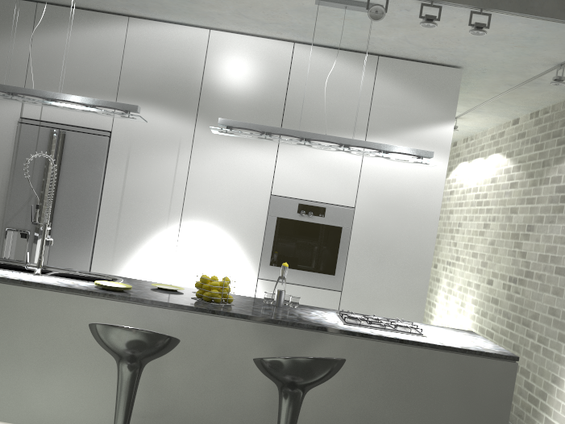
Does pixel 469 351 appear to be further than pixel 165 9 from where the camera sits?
No

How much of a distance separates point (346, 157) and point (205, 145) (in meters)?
1.16

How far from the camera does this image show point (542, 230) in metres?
6.57

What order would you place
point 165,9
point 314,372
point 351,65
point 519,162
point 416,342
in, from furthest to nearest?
point 519,162, point 351,65, point 165,9, point 416,342, point 314,372

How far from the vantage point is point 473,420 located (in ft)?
13.1

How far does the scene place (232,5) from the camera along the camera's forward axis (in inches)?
203

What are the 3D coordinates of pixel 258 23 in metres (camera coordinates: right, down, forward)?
(-0.19, -1.45, 5.56)

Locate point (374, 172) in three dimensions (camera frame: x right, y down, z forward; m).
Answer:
(0.75, -0.33, 5.91)

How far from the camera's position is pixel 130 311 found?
3.96 metres

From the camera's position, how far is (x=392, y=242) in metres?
5.91

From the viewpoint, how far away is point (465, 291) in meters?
8.61

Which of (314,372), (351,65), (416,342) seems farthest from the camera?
(351,65)

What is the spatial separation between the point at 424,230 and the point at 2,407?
3503 millimetres

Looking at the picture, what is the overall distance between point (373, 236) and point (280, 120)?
1226 millimetres

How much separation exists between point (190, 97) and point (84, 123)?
90 centimetres

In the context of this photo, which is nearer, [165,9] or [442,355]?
[442,355]

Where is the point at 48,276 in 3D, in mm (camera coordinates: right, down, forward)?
(-1409, 386, 4265)

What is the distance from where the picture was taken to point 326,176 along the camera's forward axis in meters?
5.90

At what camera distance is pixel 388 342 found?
4.00 meters

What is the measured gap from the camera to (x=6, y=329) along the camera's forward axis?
3939mm

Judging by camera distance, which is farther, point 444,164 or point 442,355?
point 444,164

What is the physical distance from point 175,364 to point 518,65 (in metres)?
3.57

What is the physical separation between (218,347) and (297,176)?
88.1 inches
